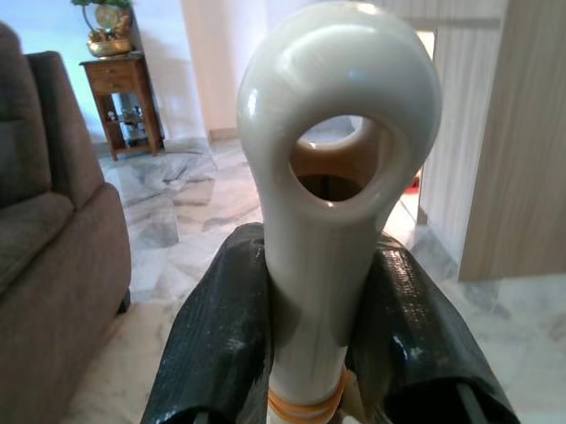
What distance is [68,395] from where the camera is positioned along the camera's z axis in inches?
34.75

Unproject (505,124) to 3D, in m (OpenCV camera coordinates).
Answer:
(0.586, -0.230, 0.985)

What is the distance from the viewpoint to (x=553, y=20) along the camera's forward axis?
0.866 m

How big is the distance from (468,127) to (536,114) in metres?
0.186

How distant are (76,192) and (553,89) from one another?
1.241m

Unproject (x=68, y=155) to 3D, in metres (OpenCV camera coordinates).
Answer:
(-0.552, -0.147, 0.969)

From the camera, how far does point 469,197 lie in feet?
3.730

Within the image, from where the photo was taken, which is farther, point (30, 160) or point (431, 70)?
point (30, 160)

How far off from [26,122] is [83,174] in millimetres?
186

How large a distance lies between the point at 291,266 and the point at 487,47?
1.176 meters

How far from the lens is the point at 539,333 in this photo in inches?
41.07

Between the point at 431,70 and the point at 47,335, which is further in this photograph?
the point at 47,335

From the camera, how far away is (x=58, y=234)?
885 mm

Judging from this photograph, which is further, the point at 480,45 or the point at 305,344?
the point at 480,45

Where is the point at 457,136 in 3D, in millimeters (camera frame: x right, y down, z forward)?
(569, -245, 1219)

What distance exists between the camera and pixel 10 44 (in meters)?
0.867

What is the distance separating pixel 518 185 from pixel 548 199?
11.6 cm

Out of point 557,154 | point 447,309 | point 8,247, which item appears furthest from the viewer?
point 557,154

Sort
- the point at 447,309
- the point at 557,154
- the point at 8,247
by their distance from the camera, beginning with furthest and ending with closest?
1. the point at 557,154
2. the point at 8,247
3. the point at 447,309

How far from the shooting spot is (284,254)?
0.066m

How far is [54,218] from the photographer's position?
0.873 metres

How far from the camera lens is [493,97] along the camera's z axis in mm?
953

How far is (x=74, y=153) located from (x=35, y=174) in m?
0.122
